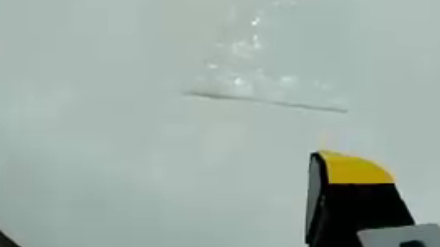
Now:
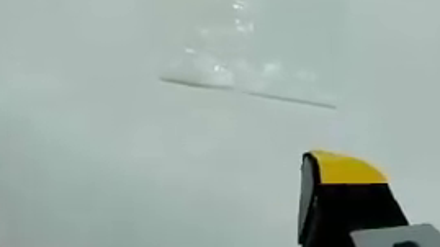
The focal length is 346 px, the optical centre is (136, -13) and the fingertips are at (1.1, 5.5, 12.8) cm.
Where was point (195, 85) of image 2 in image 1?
[214, 97]
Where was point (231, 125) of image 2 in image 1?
[249, 132]
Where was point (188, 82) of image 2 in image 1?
[208, 95]
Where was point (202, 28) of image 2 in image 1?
[216, 44]
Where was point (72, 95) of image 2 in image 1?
[93, 109]
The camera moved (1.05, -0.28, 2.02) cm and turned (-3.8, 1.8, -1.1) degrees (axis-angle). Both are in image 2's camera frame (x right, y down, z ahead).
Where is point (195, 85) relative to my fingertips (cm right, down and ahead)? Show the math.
Same point in image 1: (214, 97)
Lens distortion: too large to triangulate
Depth ≈ 31.7 cm
Right of the camera ≈ 5.6 cm
Down from the camera ≈ 9.4 cm
From the fingertips = (right, down, depth) − fingertips = (5.6, 9.4, 31.7) − (1.1, 5.5, 12.8) = (4.5, 3.9, 18.9) cm
Between the fingers? no
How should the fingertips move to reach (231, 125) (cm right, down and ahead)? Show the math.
Same point in image 1: (249, 132)
Lens distortion: too large to triangulate
Depth ≈ 26.9 cm
Right of the camera ≈ 8.0 cm
Down from the camera ≈ 11.7 cm
From the fingertips = (right, down, depth) − fingertips = (8.0, 11.7, 26.9) − (1.1, 5.5, 12.8) = (6.9, 6.2, 14.1) cm
Between the fingers? no
